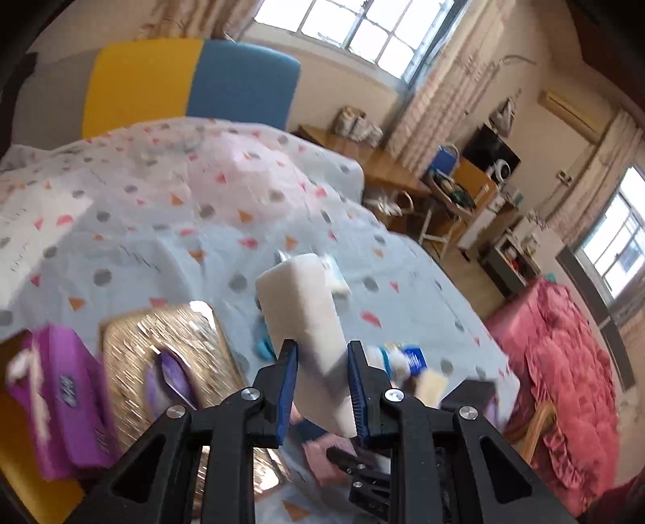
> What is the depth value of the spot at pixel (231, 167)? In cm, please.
approximately 46.8cm
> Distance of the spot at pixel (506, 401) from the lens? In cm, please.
approximately 39.1cm
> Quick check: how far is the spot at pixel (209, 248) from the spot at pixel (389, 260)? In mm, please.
approximately 384mm
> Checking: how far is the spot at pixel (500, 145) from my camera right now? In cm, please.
approximately 156.8cm
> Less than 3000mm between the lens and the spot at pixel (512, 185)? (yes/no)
yes
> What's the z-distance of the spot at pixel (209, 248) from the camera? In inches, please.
approximately 14.7in
